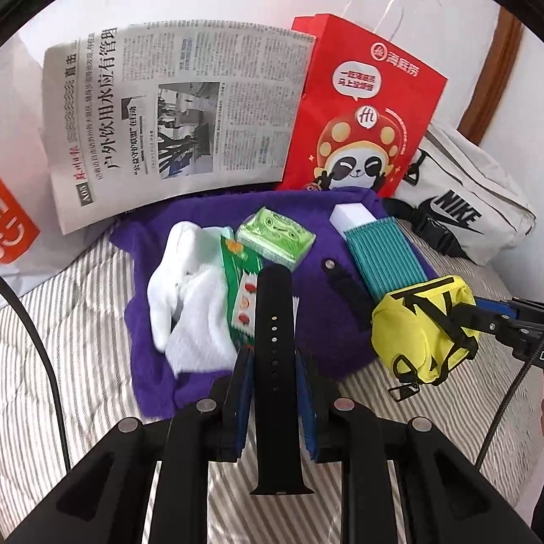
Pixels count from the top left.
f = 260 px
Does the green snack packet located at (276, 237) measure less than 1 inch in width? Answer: No
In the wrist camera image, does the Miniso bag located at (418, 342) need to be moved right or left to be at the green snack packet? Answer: Left
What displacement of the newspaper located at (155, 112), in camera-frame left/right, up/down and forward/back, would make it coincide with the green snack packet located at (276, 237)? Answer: Right 4.5 inches / down 4.5 inches / forward 3.2 inches
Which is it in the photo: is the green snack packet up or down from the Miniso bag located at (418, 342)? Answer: Up
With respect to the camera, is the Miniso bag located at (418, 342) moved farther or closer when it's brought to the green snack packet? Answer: Farther
